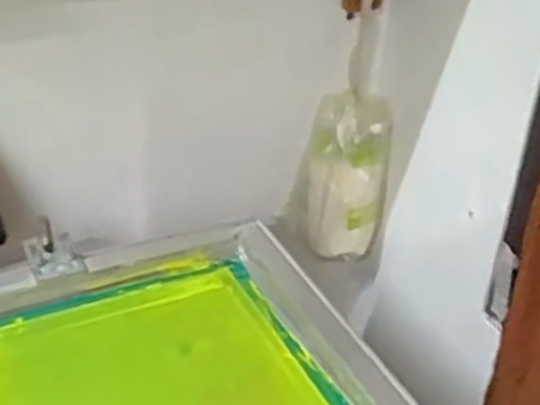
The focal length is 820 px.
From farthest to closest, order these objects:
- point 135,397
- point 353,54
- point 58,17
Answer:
point 353,54 → point 58,17 → point 135,397

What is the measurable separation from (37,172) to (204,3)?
0.925 feet

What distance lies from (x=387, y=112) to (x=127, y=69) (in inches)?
13.05

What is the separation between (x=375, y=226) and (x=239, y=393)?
44.9 centimetres

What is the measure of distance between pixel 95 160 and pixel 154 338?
0.302 metres

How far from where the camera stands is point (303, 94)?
1.089 meters

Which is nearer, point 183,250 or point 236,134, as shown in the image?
point 183,250

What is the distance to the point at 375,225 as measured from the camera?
44.95 inches

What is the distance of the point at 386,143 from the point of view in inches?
42.66

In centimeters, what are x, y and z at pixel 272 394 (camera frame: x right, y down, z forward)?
(0.2, 17.7, 75.4)

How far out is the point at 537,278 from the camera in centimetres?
86.0

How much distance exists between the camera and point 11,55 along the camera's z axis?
92.4cm

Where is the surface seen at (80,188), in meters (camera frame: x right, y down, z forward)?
(-0.229, -0.017, 1.023)

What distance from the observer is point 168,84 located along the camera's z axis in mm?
1039

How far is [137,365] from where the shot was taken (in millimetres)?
776

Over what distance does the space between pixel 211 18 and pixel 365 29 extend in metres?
0.191

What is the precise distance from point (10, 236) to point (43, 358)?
9.14 inches

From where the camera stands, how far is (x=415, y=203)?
1072 mm

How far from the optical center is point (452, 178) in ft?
3.248

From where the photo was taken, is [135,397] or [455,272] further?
[455,272]

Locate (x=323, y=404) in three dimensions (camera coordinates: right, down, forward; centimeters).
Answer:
(4.8, 18.3, 74.1)

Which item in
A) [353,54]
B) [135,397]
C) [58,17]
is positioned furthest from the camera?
[353,54]

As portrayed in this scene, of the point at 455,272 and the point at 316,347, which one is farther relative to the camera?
the point at 455,272
